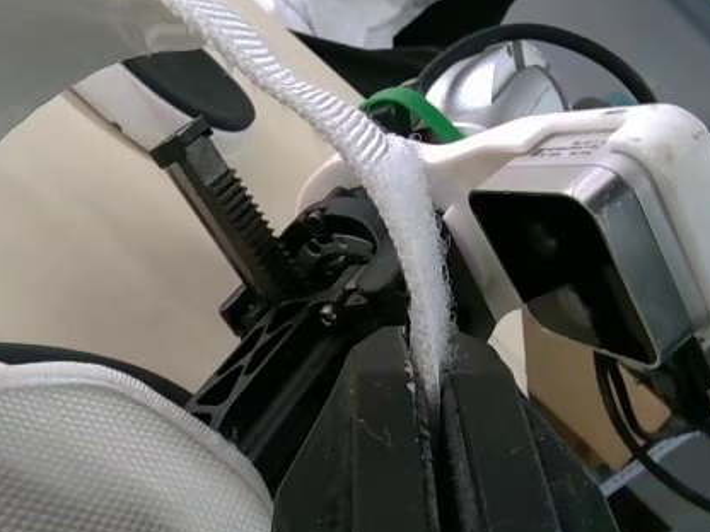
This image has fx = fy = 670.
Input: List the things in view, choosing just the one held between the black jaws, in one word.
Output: Strap
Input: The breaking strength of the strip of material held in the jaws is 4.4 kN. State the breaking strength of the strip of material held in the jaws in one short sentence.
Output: Its breaking strength is 4.4 kN.
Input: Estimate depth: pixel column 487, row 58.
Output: Roughly 200 millimeters.
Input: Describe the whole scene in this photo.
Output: A black gripper holds a fuzzy white woven strap between its jaws, with black mechanical parts behind it. To the right is a white housing with a silver-framed dark opening, near some black cables and a green loop. White mesh fabric with a corded edge fills the lower left, and the background is a pale surface.
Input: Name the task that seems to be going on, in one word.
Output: Gripping
